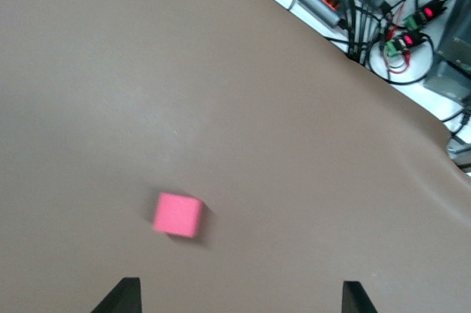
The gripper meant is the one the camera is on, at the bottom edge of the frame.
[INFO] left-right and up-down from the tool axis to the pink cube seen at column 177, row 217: 12 cm left / 4 cm down.
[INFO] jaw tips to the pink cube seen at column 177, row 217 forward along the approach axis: 37 cm.
